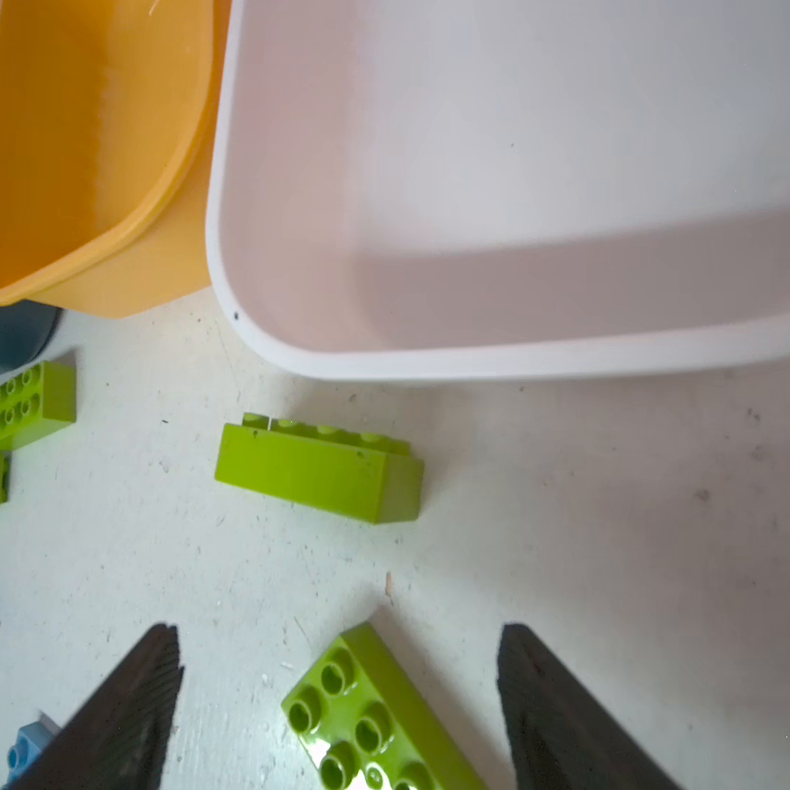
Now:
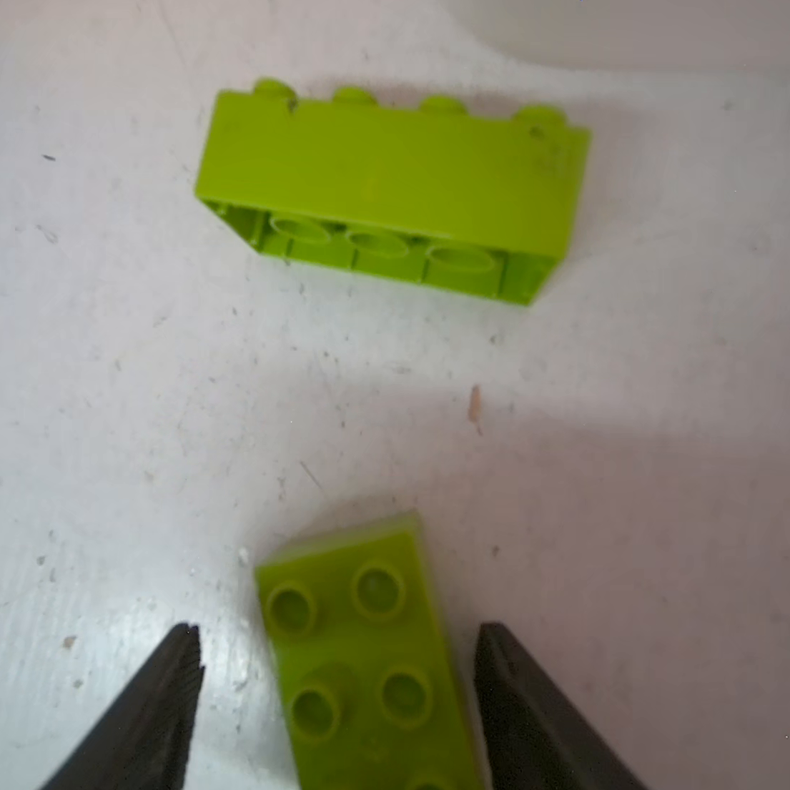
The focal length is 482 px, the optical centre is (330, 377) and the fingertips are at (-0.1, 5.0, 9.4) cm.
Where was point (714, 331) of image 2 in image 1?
[523, 538]
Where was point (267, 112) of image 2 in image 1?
[245, 437]
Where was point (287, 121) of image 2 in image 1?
[253, 443]
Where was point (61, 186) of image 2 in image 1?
[171, 438]
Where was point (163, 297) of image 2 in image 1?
[221, 507]
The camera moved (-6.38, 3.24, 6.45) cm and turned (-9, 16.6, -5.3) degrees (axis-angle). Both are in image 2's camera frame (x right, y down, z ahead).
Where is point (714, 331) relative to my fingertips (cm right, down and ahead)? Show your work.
In image 1: (523, 538)
Lens distortion: small
Corrected for the turn = (523, 538) rotated by (9, -16.6, 5.3) degrees = (359, 459)
Shift in x = 359 - 714 = -355 px
Pixels from centre = 359 - 330 = 29 px
Depth = (focal length * move right - pixels from centre * move ahead) / shift = (482 * (-6.38) - 29 * 6.45) / (-355) = (-3075.16 - 187.05) / (-355) = -3262.21 / (-355) = 9.2 cm
Right of the camera = (x - centre x) * depth / focal length = (714 - 330) * 9.2 / 482 = 7.3 cm
Down from the camera = (y - centre y) * depth / focal length = (331 - 377) * 9.2 / 482 = -0.9 cm
Offset = (right, down, depth) - fingertips = (7.3, -0.9, 9.2) - (-0.1, 5.0, 9.4) = (7.4, -5.9, -0.2) cm
Would the fingertips close on that exact spot? no
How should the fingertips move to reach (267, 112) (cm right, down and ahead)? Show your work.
In image 1: (245, 437)
Lens distortion: small, but non-square pixels can throw off triangulation
Depth: about 8.4 cm
Right of the camera: about -1.1 cm
Down from the camera: about -4.3 cm
Offset = (right, down, depth) - fingertips = (-1.1, -4.3, 8.4) - (-0.1, 5.0, 9.4) = (-1.0, -9.3, -1.0) cm
Would the fingertips close on that exact spot? no
